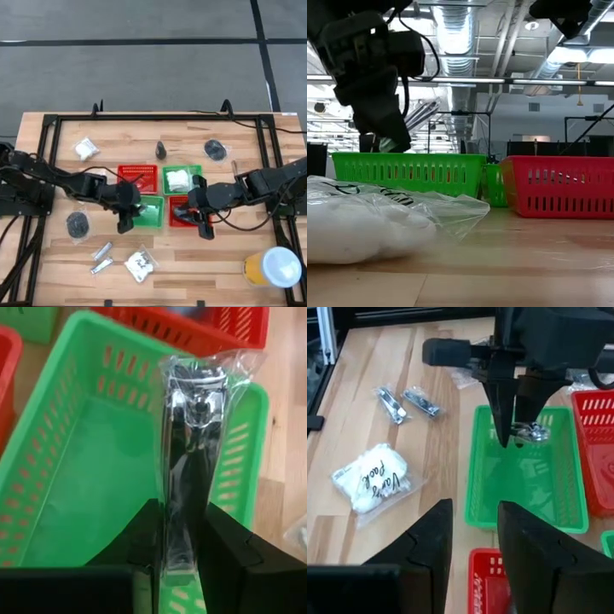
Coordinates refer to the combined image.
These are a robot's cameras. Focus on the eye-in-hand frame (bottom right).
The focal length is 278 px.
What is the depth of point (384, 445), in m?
0.37
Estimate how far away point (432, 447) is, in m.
0.39
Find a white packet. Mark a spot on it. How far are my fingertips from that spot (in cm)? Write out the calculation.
Where the fingertips would meet: at (475, 509), depth ≈ 10.9 cm
White packet: at (373, 478), depth ≈ 34.1 cm
Ahead = object depth − fingertip depth = 34.1 − 10.9 = 23.2 cm
Right of the fingertips ≈ -10.2 cm
Down from the fingertips ≈ 0.1 cm
Distance = √(ahead² + right² + down²) = √(23.2² + (-10.2)² + 0.1²) = 25.3 cm
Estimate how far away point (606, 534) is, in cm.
24.2
